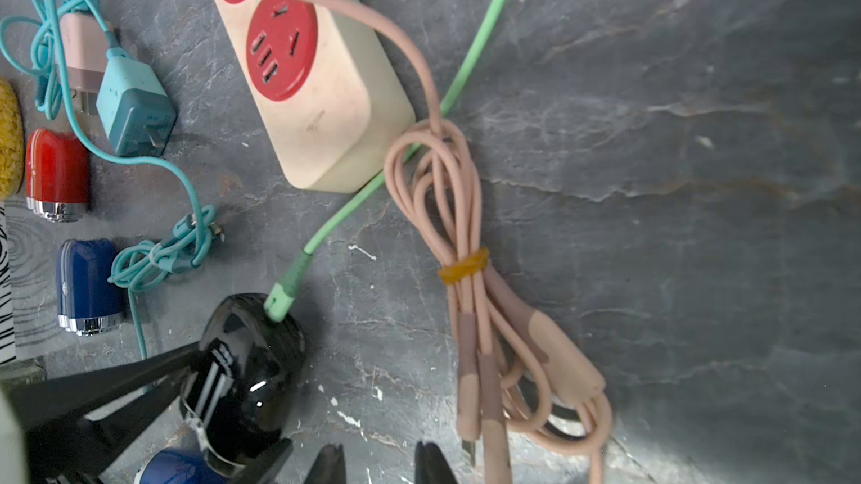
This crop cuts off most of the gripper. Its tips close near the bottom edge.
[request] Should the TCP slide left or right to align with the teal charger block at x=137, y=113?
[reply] Left
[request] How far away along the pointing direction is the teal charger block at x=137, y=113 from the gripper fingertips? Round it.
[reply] 17 cm
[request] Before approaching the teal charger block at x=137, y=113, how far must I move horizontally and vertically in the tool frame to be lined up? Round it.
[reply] 14 cm to the left, then 5 cm up
